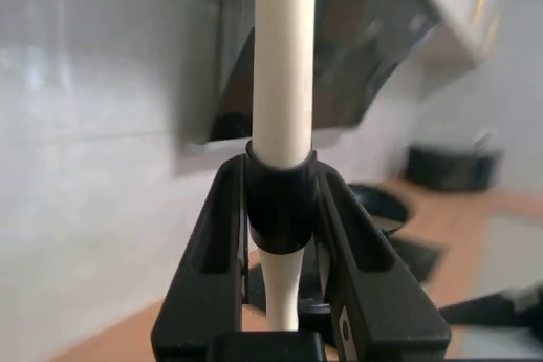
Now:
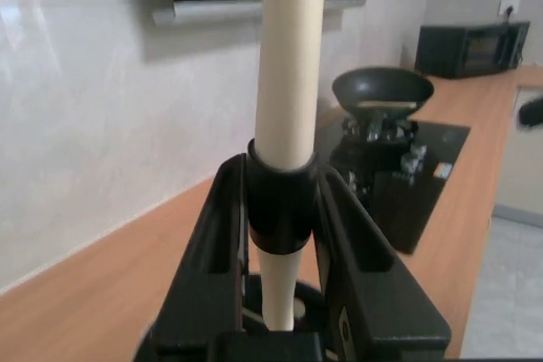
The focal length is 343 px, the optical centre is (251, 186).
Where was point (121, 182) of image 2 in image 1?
[135, 275]
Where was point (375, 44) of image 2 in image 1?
[367, 159]
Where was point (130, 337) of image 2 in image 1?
out of view
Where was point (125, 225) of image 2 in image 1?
[132, 313]
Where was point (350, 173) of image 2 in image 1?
hidden
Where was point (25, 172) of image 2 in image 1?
[64, 266]
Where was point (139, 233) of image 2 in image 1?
[145, 324]
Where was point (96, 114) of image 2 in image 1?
[128, 219]
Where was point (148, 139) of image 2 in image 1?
[165, 238]
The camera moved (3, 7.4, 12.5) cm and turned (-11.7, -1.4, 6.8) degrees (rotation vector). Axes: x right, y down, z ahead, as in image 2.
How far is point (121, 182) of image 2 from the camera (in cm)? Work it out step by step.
In image 1: (135, 275)
Lens distortion: small
Corrected for the turn = (135, 275) rotated by (11.7, 1.4, -6.8) degrees = (155, 215)
Parallax in x = 155 - 121 = 34 px
Pixels from centre = 155 - 251 = -96 px
Depth = (focal length * move right - pixels from centre * move ahead) / parallax = (343 * 3 - (-96) * 12.5) / 34 = (1029 - (-1200)) / 34 = 2229 / 34 = 65.6 cm
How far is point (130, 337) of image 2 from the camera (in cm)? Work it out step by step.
In image 1: out of view, so can't triangulate
Depth by eye: about 42.6 cm
